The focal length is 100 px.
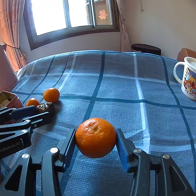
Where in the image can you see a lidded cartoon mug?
(194, 80)

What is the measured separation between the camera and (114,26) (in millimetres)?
1734

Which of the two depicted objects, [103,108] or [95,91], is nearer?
[103,108]

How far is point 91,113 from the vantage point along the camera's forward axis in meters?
0.187

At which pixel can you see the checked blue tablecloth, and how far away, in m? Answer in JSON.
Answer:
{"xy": [126, 84], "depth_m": 0.259}

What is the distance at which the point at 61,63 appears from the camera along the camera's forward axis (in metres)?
0.346

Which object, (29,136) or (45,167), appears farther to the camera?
(29,136)

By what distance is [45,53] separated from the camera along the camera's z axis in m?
1.018

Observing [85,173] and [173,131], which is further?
[173,131]

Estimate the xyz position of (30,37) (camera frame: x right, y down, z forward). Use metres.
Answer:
(-0.749, -0.710, 0.783)

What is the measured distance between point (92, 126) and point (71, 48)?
56.21 inches

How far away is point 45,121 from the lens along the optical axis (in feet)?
0.461

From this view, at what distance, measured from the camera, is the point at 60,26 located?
3.549ft

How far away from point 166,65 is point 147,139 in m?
0.262

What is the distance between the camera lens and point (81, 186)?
8.8 cm

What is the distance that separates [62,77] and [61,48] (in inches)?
43.19

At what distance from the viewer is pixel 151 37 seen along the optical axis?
168.4 cm

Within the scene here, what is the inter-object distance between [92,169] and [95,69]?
0.274m

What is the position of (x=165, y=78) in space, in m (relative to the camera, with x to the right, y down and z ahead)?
(0.211, -0.064, 0.256)
